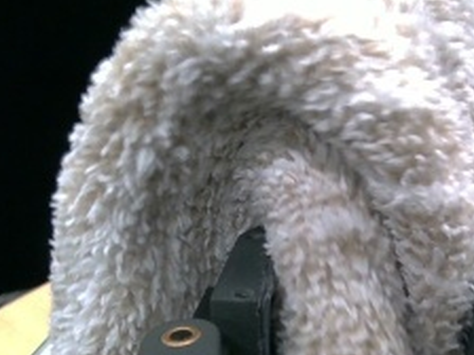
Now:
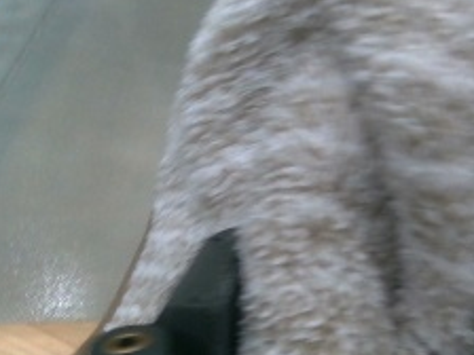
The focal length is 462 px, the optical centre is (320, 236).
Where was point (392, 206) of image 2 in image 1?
moved
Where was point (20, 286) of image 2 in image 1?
out of view
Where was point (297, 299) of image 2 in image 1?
moved
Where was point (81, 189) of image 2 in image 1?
out of view
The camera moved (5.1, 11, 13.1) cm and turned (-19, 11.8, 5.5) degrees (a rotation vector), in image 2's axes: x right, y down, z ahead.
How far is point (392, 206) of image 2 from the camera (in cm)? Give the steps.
In image 1: it moved, so can't triangulate
Estimated depth ~ 8.4 cm
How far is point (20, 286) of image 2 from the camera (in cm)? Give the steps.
In image 1: out of view, so can't triangulate
Estimated depth ~ 15.0 cm
